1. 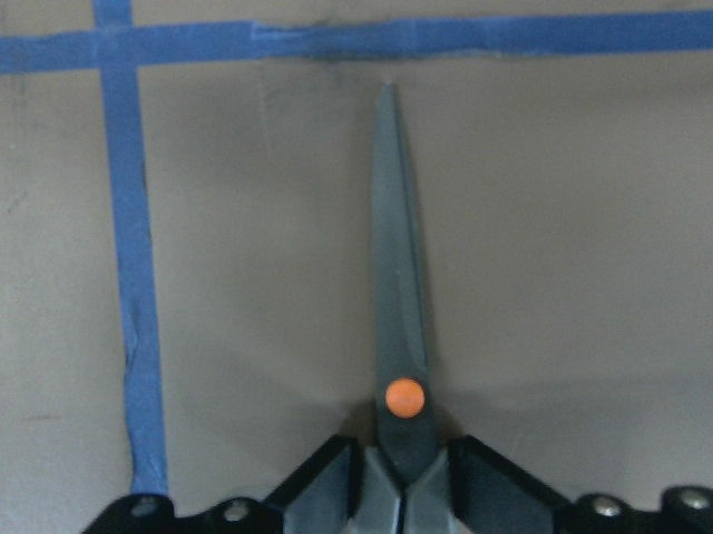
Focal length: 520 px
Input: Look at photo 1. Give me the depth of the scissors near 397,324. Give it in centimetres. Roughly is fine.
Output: 14
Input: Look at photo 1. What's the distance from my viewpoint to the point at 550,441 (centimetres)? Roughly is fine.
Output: 14
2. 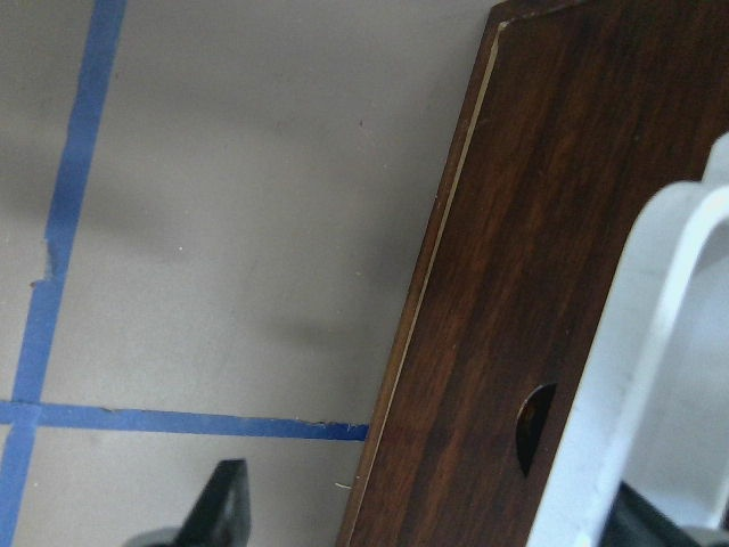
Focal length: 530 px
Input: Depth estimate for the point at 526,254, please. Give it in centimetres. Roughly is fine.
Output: 21
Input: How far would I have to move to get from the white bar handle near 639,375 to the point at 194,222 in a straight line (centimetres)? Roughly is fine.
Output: 18
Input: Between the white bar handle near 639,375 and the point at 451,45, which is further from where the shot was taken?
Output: point at 451,45
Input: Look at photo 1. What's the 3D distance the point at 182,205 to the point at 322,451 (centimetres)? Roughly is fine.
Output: 7
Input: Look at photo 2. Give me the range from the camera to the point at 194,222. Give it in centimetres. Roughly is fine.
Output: 22
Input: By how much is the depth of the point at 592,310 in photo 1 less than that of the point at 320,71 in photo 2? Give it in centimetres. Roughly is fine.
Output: 9
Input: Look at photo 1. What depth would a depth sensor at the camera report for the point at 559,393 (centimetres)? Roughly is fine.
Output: 14
